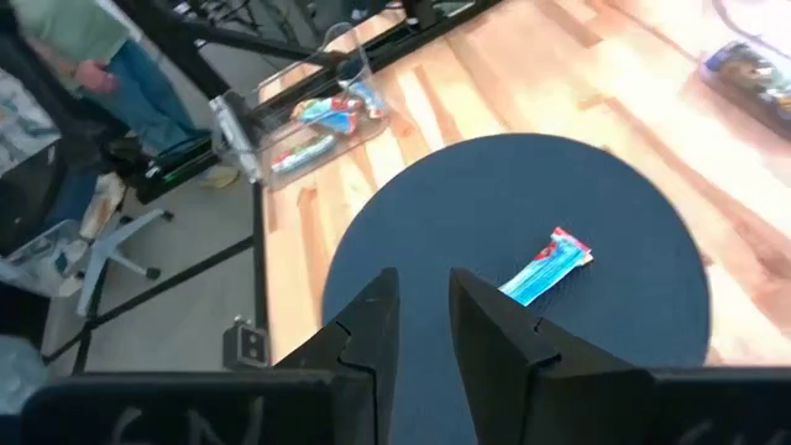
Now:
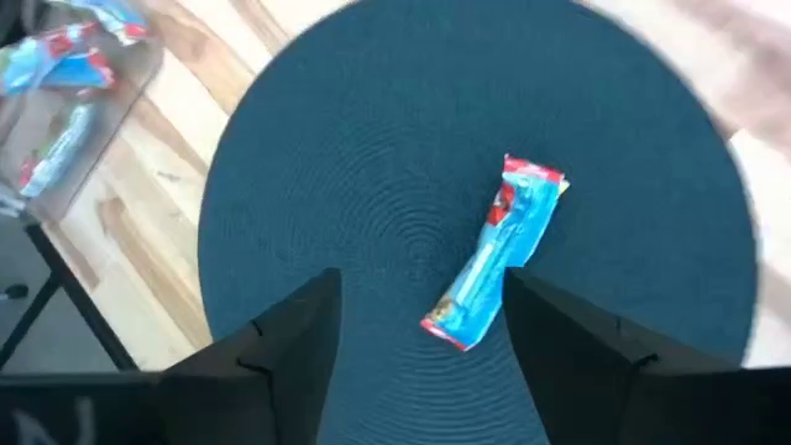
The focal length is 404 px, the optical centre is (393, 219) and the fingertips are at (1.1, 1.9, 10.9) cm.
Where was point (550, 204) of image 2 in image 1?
[575, 261]
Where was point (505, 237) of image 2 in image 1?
[539, 267]
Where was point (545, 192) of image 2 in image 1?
[574, 252]
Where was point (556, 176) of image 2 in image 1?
[585, 248]
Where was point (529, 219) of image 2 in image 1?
[558, 263]
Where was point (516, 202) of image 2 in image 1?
[553, 252]
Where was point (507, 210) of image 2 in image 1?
[547, 256]
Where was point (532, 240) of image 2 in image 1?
[555, 275]
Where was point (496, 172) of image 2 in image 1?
[546, 237]
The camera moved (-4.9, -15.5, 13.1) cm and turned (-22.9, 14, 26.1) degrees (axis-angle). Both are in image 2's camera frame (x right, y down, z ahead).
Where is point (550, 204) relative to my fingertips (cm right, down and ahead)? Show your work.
Same point in image 1: (575, 261)
Lens distortion: small
With the camera's turn undone = (575, 261) rotated by (22.9, -14, -26.1) degrees = (440, 40)
Parallax in y = 40 − 204 = -164 px
Pixels from centre = 40 − 219 = -179 px
Depth = (focal length × move down − pixels from centre × move ahead) / parallax = (404 × (-15.5) − (-179) × 13.1) / (-164) = (-6262 − (-2344.9)) / (-164) = -3917.1 / (-164) = 23.9 cm
Right of the camera = (x − centre x) × depth / focal length = (550 − 393) × 23.9 / 404 = 9.3 cm
Down from the camera = (y − centre y) × depth / focal length = (204 − 219) × 23.9 / 404 = -0.9 cm
From the fingertips = (right, down, depth) − fingertips = (9.3, -0.9, 23.9) − (1.1, 1.9, 10.9) = (8.2, -2.8, 13.0) cm
Would the fingertips close on that exact spot? no
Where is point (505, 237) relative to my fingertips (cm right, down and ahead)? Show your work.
Same point in image 1: (539, 267)
Lens distortion: small
With the camera's turn undone = (539, 267) rotated by (22.9, -14, -26.1) degrees = (411, 60)
Parallax in y = 60 − 237 = -177 px
Pixels from centre = 60 − 219 = -159 px
Depth = (focal length × move down − pixels from centre × move ahead) / parallax = (404 × (-15.5) − (-159) × 13.1) / (-177) = (-6262 − (-2082.9)) / (-177) = -4179.1 / (-177) = 23.6 cm
Right of the camera = (x − centre x) × depth / focal length = (505 − 393) × 23.6 / 404 = 6.5 cm
Down from the camera = (y − centre y) × depth / focal length = (237 − 219) × 23.6 / 404 = 1.1 cm
From the fingertips = (right, down, depth) − fingertips = (6.5, 1.1, 23.6) − (1.1, 1.9, 10.9) = (5.4, -0.8, 12.7) cm
Would the fingertips close on that exact spot? no
